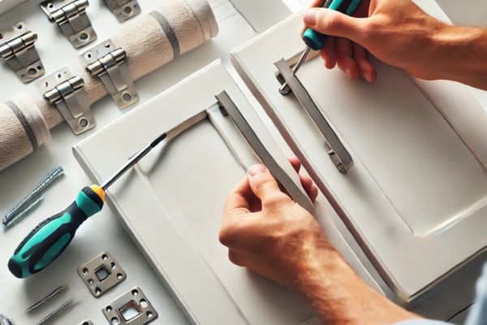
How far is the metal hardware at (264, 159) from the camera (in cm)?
103.0
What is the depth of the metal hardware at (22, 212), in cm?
111.8
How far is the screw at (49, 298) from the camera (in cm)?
108.5
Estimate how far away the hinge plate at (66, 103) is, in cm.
116.0
